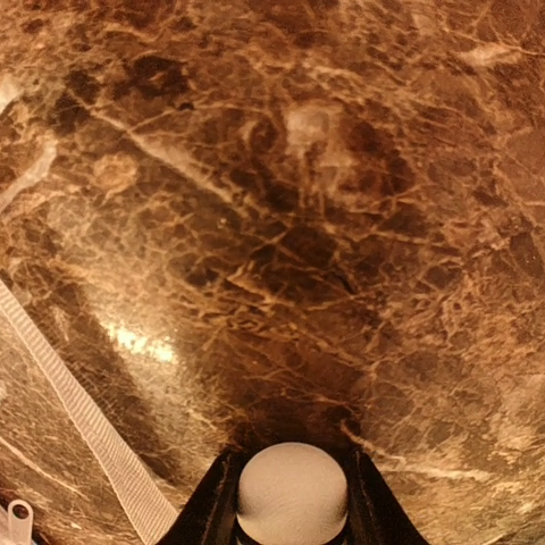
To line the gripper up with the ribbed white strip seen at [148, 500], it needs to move 3.9 cm left.
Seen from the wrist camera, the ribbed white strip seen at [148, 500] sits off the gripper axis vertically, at 0.6 cm down.
